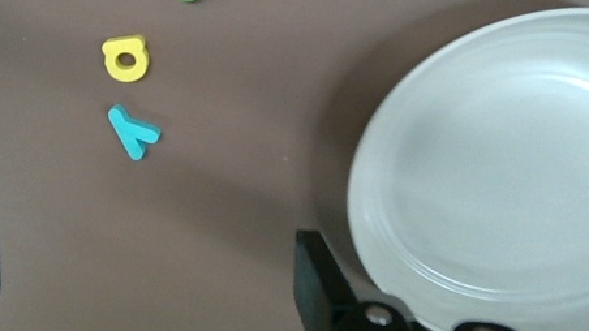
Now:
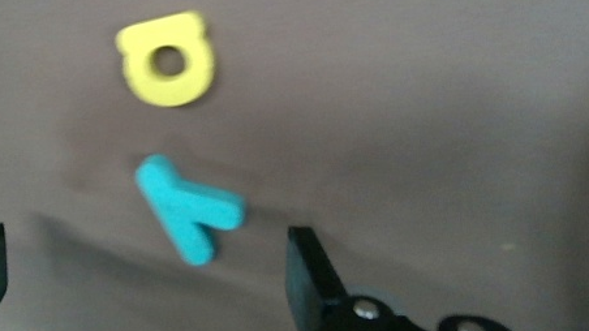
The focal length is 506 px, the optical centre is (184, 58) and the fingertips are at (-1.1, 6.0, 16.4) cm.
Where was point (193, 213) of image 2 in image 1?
[135, 134]
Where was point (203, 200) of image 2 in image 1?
[140, 128]
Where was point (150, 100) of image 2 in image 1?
[116, 78]
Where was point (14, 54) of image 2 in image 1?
[47, 48]
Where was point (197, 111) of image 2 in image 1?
[139, 85]
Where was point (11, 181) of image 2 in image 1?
[40, 113]
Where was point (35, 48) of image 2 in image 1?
[58, 46]
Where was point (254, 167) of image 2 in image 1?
[167, 114]
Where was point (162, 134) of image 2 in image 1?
[121, 95]
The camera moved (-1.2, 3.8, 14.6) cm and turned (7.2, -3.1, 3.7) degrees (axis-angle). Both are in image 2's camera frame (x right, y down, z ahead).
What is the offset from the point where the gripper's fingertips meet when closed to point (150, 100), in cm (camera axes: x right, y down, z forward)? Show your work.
Same point in image 1: (116, 78)
Lens distortion: small
Corrected for the turn = (116, 78) rotated by (-7.2, 3.1, -3.7) degrees = (146, 146)
Disparity in y = 146 - 100 = 46 px
Pixels from centre = 146 - 58 = 88 px
Depth = (focal length * move down - pixels from centre * move ahead) / disparity = (506 * 3.8 - 88 * 14.6) / 46 = (1922.8 - 1284.8) / 46 = 638 / 46 = 13.9 cm
Right of the camera = (x - centre x) * depth / focal length = (150 - 184) * 13.9 / 506 = -0.9 cm
Down from the camera = (y - centre y) * depth / focal length = (100 - 58) * 13.9 / 506 = 1.2 cm
Offset = (right, down, depth) - fingertips = (-0.9, 1.2, 13.9) - (-1.1, 6.0, 16.4) = (0.2, -4.8, -2.5) cm
Is that point where the fingertips would close? no
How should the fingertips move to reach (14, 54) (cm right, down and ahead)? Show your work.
Same point in image 1: (47, 48)
Lens distortion: small
Corrected for the turn = (47, 48) rotated by (-7.2, 3.1, -3.7) degrees = (77, 119)
Disparity in y = 119 - 54 = 65 px
Pixels from centre = 119 - 58 = 61 px
Depth = (focal length * move down - pixels from centre * move ahead) / disparity = (506 * 3.8 - 61 * 14.6) / 65 = (1922.8 - 890.6) / 65 = 1032.2 / 65 = 15.9 cm
Right of the camera = (x - centre x) * depth / focal length = (14 - 184) * 15.9 / 506 = -5.3 cm
Down from the camera = (y - centre y) * depth / focal length = (54 - 58) * 15.9 / 506 = -0.1 cm
Offset = (right, down, depth) - fingertips = (-5.3, -0.1, 15.9) - (-1.1, 6.0, 16.4) = (-4.2, -6.1, -0.5) cm
Is that point where the fingertips would close? no
